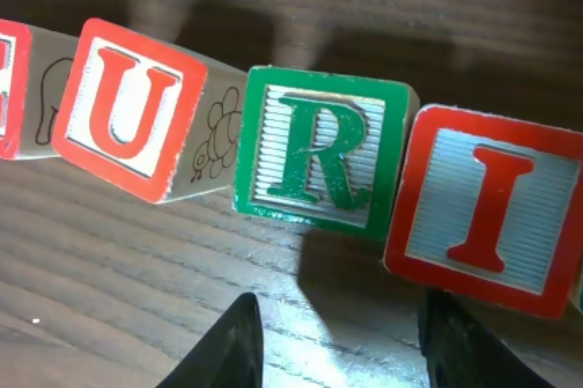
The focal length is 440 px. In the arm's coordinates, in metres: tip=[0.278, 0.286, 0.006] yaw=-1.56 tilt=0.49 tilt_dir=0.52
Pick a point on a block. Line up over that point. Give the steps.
Block: pixel (505, 175)
Going straight down, the gripper lands at: (347, 305)
Error right in the image ≈ 0.033 m
Error up in the image ≈ 0.034 m
Image right, in the arm's axes = (cos(yaw), sin(yaw)) = (cos(-1.56), sin(-1.56)) = (0.011, -1.000)
Image up, in the arm's axes = (-sin(yaw), cos(yaw)) = (1.000, 0.011)
Move = error right × image right + error up × image up = 0.033 × (0.011, -1.000) + 0.034 × (1.000, 0.011) = (0.034, -0.033) m
Target = tip + move = (0.278, 0.286) + (0.034, -0.033) = (0.312, 0.253) m
Length of the move = √(0.034² + (-0.033)²) = 0.047 m
Lined up already (within 0.02 m)? 0.047 ≥ 0.02, so no
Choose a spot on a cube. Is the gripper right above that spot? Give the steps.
Cube: pixel (150, 111)
Going straight down, the gripper lands at: (347, 305)
Error right in the image ≈ -0.033 m
Error up in the image ≈ 0.045 m
Image right, in the arm's axes = (cos(yaw), sin(yaw)) = (cos(-1.56), sin(-1.56)) = (0.011, -1.000)
Image up, in the arm's axes = (-sin(yaw), cos(yaw)) = (1.000, 0.011)
Move = error right × image right + error up × image up = -0.033 × (0.011, -1.000) + 0.045 × (1.000, 0.011) = (0.045, 0.033) m
Target = tip + move = (0.278, 0.286) + (0.045, 0.033) = (0.323, 0.319) m
Length of the move = √(0.045² + 0.033²) = 0.056 m
Lined up (within 0.02 m)? 0.056 ≥ 0.02, so no
